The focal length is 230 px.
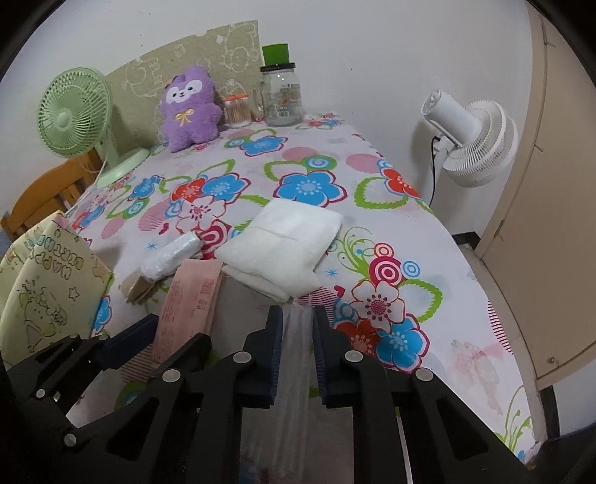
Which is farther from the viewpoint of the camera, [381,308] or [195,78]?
[195,78]

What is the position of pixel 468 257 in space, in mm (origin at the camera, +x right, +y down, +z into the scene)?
(991, 11, 1050)

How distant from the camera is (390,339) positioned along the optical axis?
13.6cm

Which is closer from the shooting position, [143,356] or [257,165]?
[143,356]

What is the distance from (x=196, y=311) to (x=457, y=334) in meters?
0.186

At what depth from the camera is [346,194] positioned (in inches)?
9.70

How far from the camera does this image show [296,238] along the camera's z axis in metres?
0.166

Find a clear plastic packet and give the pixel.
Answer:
(296, 354)

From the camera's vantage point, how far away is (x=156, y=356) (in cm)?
12.6

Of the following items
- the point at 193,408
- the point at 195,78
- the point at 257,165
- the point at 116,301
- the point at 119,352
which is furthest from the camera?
the point at 195,78

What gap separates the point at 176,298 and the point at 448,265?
223mm

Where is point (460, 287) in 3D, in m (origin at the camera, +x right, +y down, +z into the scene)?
(0.136, 0.027, 0.153)

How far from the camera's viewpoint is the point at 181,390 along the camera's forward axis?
0.200 ft

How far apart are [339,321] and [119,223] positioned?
0.332m

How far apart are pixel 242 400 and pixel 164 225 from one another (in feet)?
0.800

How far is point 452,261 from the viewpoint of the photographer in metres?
0.171

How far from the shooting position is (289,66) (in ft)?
1.125

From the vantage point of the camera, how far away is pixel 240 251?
0.166 meters
